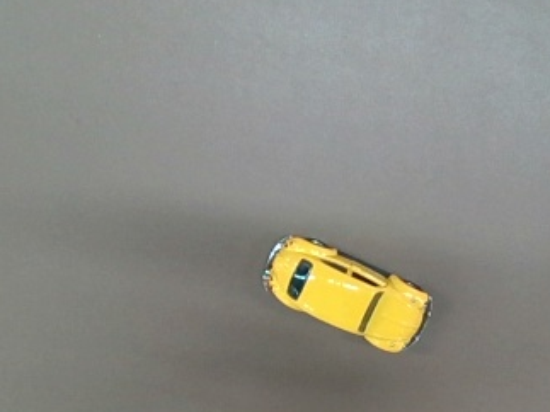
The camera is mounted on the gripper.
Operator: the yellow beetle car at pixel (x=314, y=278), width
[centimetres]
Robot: 4.4
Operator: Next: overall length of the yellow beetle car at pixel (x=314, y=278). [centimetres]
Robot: 10.8
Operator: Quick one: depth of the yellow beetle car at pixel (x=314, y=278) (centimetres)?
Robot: 40.6
